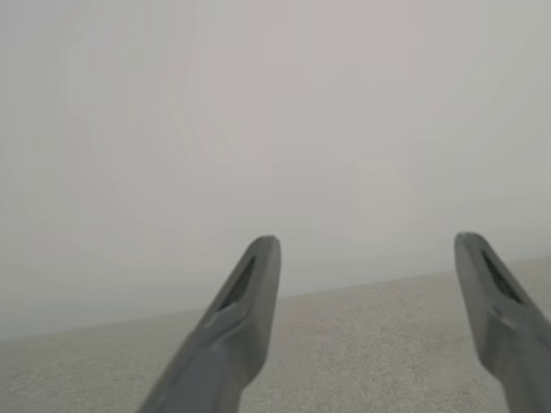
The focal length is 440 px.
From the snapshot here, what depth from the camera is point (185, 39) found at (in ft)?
1.437

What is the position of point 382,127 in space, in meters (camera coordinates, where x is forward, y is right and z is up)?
(0.517, 0.129, 0.097)

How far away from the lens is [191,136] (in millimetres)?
480

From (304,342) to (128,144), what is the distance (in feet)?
0.871

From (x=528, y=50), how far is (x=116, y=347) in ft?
1.848

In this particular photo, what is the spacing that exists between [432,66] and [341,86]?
119 mm

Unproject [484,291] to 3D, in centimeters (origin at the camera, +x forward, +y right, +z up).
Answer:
(7.2, 3.6, -1.5)

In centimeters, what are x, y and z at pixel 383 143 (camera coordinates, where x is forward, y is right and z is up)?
(52.6, 13.2, 7.9)

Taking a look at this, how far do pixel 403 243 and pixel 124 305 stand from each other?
1.135 ft

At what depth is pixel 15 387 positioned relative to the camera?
34.8 cm

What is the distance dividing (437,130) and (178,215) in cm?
32.6

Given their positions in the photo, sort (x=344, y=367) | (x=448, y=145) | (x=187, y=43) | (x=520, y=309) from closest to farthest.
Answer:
(x=520, y=309), (x=344, y=367), (x=187, y=43), (x=448, y=145)

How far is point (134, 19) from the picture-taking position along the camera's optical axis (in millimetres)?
423

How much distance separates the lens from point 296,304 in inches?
15.57

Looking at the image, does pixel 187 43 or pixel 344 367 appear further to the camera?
pixel 187 43

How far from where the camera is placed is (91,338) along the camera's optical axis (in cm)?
38.9

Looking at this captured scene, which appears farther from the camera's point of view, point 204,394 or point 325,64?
point 325,64

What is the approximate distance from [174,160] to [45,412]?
0.820 ft

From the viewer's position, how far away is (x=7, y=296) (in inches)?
19.97

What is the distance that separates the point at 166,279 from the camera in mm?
535

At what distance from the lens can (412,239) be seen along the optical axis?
1.936 ft

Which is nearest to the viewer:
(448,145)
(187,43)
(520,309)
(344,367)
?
(520,309)
